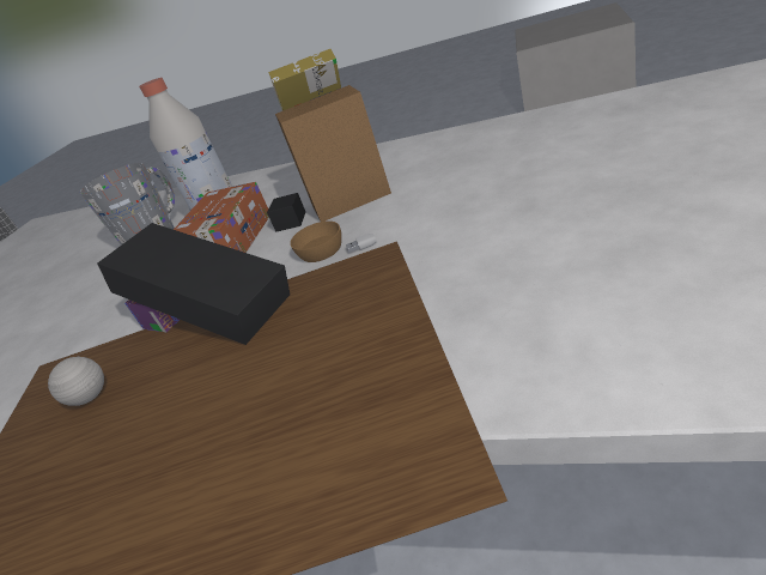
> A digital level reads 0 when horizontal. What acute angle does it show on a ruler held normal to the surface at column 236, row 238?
Around 0°.
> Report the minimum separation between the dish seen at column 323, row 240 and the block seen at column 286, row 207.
Around 5.3 cm.
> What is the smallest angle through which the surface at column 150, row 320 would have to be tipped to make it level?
Around 90°.
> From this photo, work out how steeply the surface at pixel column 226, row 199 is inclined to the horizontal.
Around 0°.
